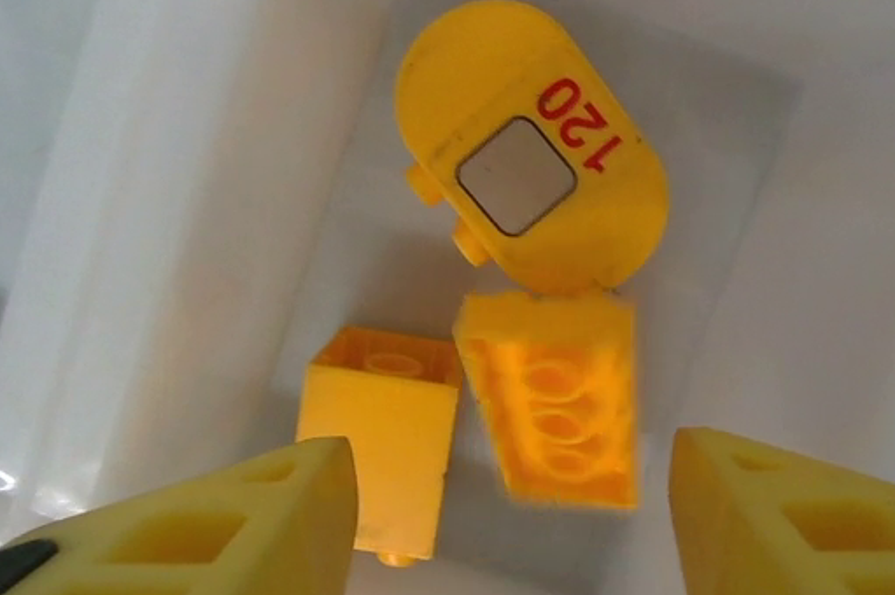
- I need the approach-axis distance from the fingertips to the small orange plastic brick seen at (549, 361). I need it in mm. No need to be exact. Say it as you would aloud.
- thirty-four millimetres
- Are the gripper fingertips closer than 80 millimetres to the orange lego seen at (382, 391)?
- yes
